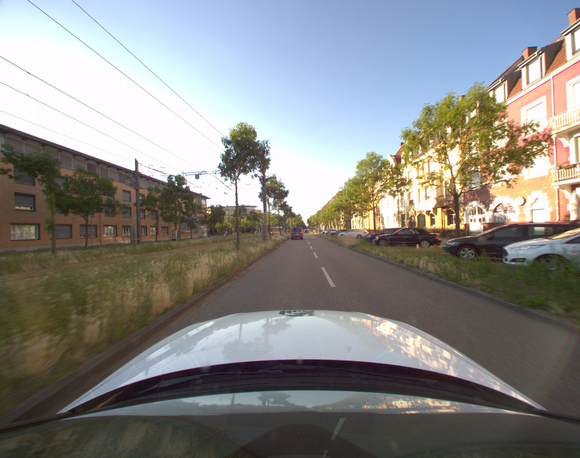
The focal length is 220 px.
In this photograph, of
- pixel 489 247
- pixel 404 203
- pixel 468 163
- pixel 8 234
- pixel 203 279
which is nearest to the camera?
pixel 203 279

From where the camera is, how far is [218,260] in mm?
7235

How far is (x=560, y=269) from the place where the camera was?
4.97 metres

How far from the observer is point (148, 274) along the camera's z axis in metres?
4.81

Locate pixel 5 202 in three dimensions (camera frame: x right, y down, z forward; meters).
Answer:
(-32.30, -2.78, 24.31)

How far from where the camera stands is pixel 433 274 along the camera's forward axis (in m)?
6.64

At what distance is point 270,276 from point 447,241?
7920mm

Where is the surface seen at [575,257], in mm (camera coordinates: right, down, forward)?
(6194, 639, 4773)

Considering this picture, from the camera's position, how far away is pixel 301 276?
712 cm

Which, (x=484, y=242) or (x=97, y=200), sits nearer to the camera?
(x=484, y=242)

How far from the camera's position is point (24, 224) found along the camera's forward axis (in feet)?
85.9

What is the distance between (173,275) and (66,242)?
3843 centimetres

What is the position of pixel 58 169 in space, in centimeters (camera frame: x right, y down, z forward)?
(-1418, -346, 1305)

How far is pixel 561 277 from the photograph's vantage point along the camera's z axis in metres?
4.93

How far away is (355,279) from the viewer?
6.59 m

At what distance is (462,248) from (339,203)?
29309 mm

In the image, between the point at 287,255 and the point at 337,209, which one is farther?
the point at 337,209

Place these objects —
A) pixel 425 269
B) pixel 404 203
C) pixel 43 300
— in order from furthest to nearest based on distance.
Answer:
1. pixel 404 203
2. pixel 425 269
3. pixel 43 300

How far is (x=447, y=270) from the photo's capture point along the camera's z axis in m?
6.29

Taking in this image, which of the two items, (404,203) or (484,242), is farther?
(404,203)

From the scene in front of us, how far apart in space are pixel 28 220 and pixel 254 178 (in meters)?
32.3

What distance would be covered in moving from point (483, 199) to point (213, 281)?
24.9 m

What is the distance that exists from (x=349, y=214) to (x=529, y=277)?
31518 mm
